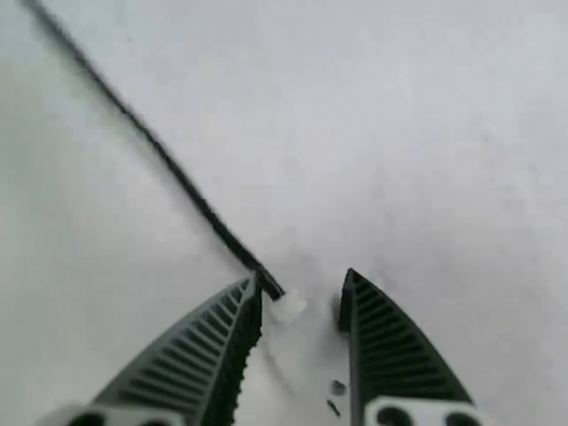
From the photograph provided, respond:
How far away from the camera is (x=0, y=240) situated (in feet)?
0.53

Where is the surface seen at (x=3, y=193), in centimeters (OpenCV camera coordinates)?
(-11.1, -0.7, 15.9)

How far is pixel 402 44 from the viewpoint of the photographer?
141 millimetres

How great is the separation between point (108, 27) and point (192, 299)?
0.11 metres

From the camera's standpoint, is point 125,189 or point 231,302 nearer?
point 231,302

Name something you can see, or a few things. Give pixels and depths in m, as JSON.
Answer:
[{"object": "small white two-prong plug", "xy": [287, 307], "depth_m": 0.154}]

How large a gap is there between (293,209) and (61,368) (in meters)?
0.12

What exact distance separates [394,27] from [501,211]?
7.5cm

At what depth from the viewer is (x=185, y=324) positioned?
0.10 m

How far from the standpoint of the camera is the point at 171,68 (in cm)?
14.9

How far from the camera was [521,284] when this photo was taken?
5.71 inches

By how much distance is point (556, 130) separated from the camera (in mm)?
138

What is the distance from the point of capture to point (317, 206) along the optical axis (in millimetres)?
149

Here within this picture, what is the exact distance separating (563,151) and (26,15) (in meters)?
0.20

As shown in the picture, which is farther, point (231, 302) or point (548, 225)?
point (548, 225)

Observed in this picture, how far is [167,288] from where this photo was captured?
157 mm

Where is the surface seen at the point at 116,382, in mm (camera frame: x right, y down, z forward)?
(-35, 36, 84)
